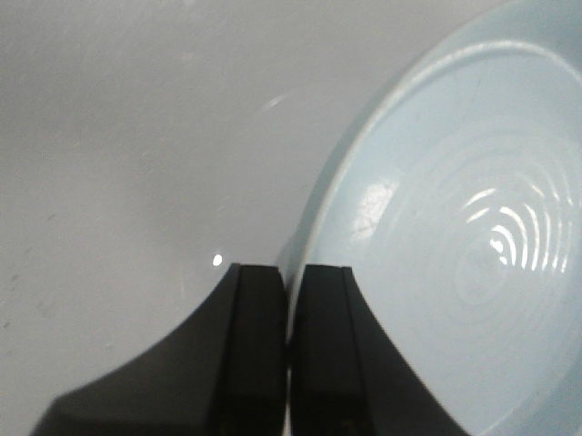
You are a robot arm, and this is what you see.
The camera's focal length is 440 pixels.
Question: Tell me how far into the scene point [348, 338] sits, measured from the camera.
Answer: I'd say 0.085 metres.

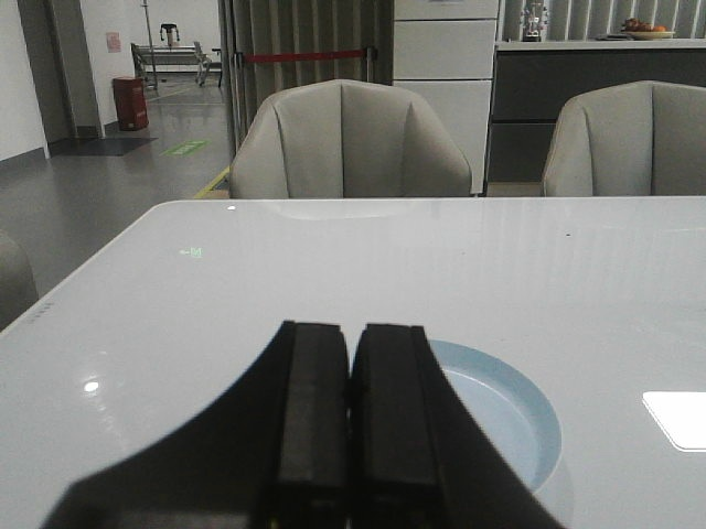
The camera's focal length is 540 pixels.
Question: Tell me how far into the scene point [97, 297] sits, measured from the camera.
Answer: I'd say 0.580 metres.

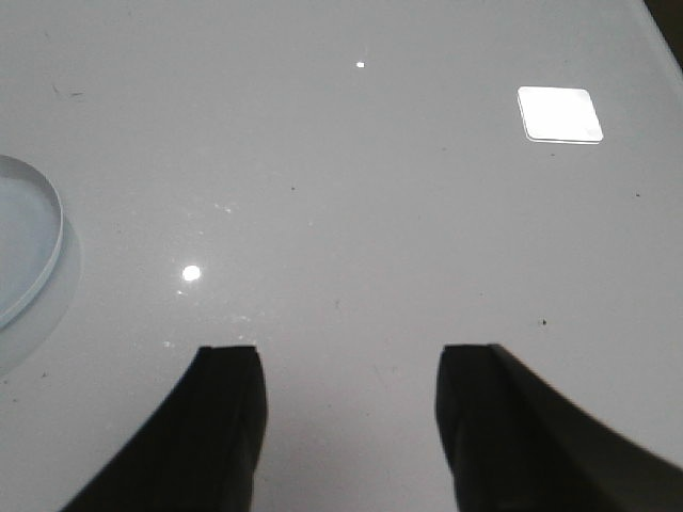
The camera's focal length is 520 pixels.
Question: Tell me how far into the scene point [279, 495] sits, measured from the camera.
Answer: I'd say 0.316 metres.

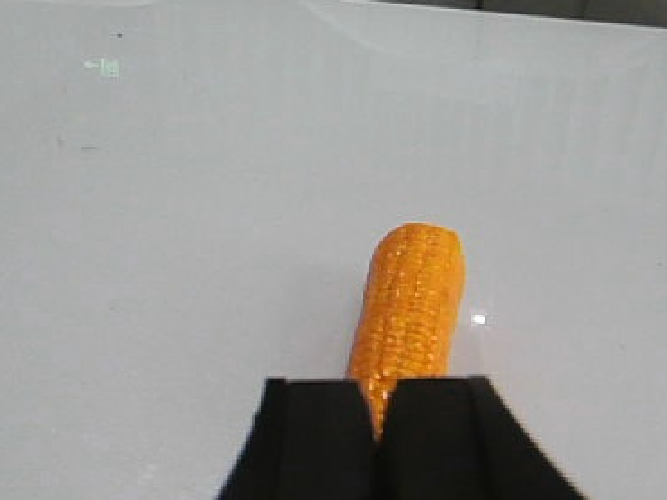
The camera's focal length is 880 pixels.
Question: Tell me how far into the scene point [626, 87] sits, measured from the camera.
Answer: I'd say 0.718 metres.

